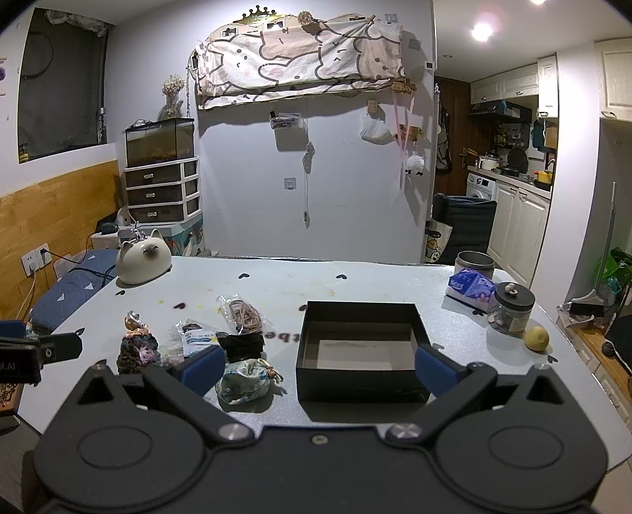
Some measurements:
The depth of the spot at (297, 304) is 64.9 centimeters.
Depth-wise, of the spot at (455, 99) and the spot at (309, 159), the nearer is the spot at (309, 159).
Looking through the camera, the spot at (318, 420) is about 37.3 centimeters away.
The depth at the spot at (262, 46) is 103.4 centimeters.
The actual distance between the spot at (455, 99) and the spot at (149, 65) is close to 315.6 centimeters.
